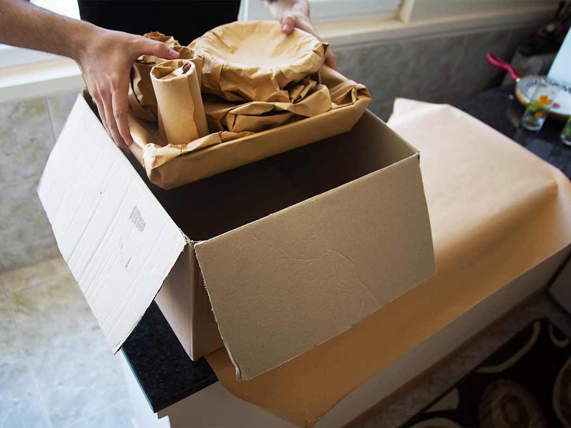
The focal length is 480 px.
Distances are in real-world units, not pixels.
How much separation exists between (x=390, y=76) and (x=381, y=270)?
5.00 ft

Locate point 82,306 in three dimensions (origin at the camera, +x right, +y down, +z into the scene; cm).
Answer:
(-70, 32, 163)

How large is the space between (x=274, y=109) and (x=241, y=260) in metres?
0.23

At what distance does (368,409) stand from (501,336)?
2.03ft

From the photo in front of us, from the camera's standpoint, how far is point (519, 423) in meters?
1.49

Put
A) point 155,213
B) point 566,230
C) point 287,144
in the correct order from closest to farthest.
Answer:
point 155,213
point 287,144
point 566,230

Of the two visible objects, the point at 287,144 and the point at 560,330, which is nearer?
the point at 287,144

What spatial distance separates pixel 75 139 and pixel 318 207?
0.40 m

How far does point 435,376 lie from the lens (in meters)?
1.57

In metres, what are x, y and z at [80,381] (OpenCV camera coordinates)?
(-0.63, 0.51, 1.44)

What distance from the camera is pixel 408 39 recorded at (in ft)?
6.35

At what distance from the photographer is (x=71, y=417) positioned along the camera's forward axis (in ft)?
4.46

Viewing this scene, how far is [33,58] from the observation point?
4.53 ft

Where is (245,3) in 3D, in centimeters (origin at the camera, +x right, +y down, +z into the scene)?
(-13, -70, 159)

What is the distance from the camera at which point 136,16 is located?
1079 millimetres

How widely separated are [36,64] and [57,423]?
105cm

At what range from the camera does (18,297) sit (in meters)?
1.62

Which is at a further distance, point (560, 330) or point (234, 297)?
point (560, 330)

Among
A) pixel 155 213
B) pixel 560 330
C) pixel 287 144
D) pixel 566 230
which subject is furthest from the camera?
pixel 560 330

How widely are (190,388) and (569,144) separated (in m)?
1.23

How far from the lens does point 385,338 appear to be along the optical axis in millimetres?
893

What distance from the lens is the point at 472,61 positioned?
2216 mm

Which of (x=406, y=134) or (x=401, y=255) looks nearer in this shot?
(x=401, y=255)
